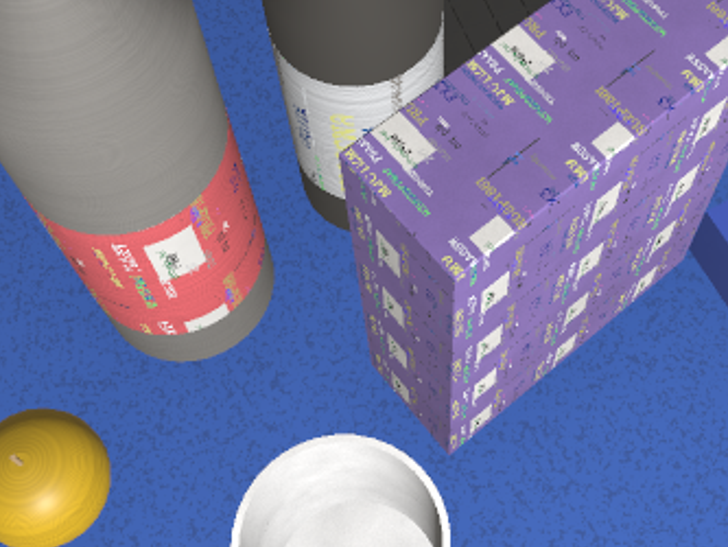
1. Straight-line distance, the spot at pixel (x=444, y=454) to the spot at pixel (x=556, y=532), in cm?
6.4 centimeters.
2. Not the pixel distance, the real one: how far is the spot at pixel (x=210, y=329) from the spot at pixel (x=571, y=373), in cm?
17.9 centimeters.
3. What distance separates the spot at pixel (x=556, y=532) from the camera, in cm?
58.1 centimeters.
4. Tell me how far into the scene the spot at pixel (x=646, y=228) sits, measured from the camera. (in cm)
51.7 centimeters.
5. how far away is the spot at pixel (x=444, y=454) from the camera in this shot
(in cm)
59.9 centimeters.
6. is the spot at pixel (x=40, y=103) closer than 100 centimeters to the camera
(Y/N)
Y.
